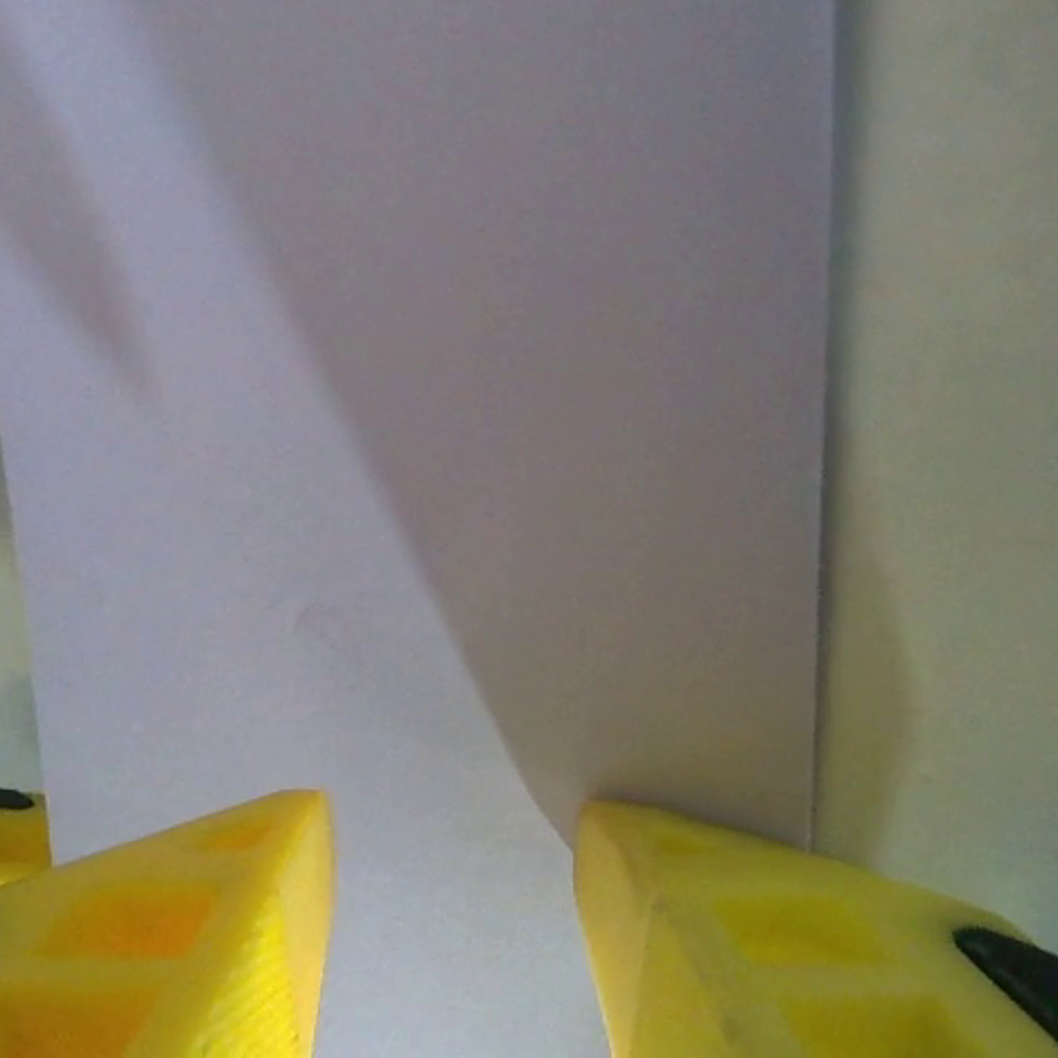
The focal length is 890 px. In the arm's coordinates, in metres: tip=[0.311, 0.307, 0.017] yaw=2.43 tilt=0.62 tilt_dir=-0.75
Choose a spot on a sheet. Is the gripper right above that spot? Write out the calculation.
Sheet: at (420, 382)
Spot straight below the gripper: (489, 816)
Offset right in the picture ≈ -0.011 m
Offset up in the picture ≈ 0.046 m
Picture right, in the arm's axes = (cos(yaw), sin(yaw)) = (cos(2.43), sin(2.43)) = (-0.757, 0.653)
Picture up, in the arm's axes = (-sin(yaw), cos(yaw)) = (-0.653, -0.757)
Move = offset right × picture right + offset up × picture up = -0.011 × (-0.757, 0.653) + 0.046 × (-0.653, -0.757) = (-0.022, -0.042) m
Target = tip + move = (0.311, 0.307) + (-0.022, -0.042) = (0.289, 0.265) m
Length of the move = √((-0.022)² + (-0.042)²) = 0.047 m
Lined up (within 0.02 m)? 0.047 ≥ 0.02, so no
